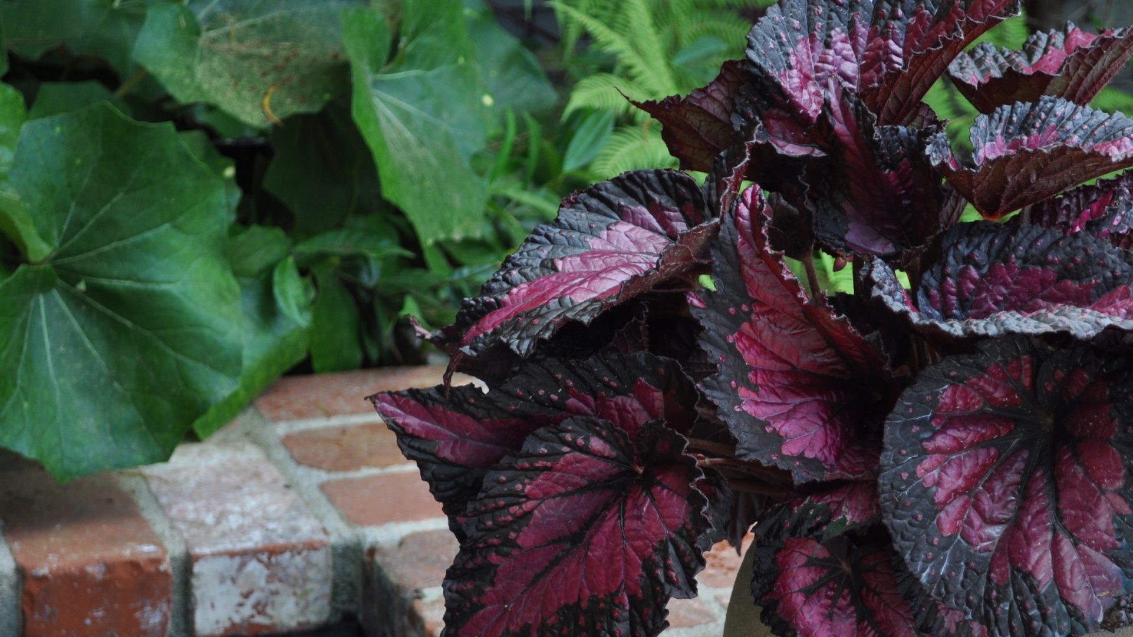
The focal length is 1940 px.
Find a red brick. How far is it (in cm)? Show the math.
Location: (245, 541)
Edges: (187, 445), (296, 629)
Apparent size = √((296 − 187)² + (629 − 445)²) = 214 px
Real size ≈ 15.4 cm
Distance from the camera = focal length × real size ÷ apparent size = 1940 × 15.4 ÷ 214 = 139.6 cm
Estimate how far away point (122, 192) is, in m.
1.436
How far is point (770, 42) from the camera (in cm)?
93.5
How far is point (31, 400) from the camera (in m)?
1.379
